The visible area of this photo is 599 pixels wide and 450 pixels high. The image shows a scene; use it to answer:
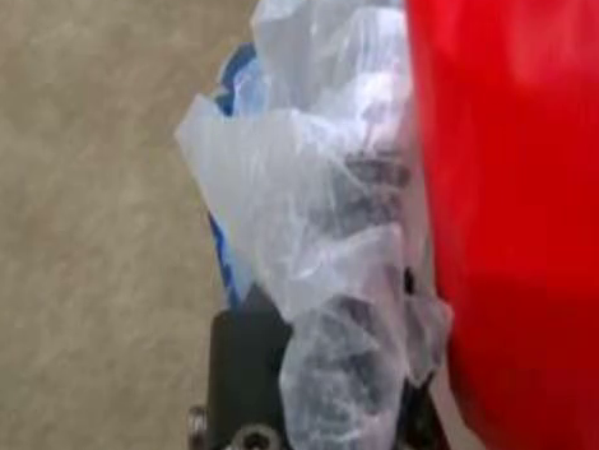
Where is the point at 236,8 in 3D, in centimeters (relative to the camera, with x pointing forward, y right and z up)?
(60.1, -6.0, 15.3)

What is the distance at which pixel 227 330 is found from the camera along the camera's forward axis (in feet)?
0.386

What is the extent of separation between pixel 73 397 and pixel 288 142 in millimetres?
354

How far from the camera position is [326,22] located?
122mm

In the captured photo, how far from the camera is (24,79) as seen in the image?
0.513m

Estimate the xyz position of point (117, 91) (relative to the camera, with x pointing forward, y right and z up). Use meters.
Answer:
(0.530, -0.155, 0.086)

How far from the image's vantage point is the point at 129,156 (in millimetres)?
506

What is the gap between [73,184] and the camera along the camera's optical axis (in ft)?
1.586

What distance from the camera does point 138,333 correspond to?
446mm

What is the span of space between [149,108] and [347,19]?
1.423ft

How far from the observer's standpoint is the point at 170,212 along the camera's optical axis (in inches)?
19.42

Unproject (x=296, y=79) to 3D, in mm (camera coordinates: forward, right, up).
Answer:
(127, -1, 21)

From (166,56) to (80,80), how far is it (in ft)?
0.254

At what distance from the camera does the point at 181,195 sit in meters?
0.502

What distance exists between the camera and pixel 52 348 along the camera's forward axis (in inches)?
16.73
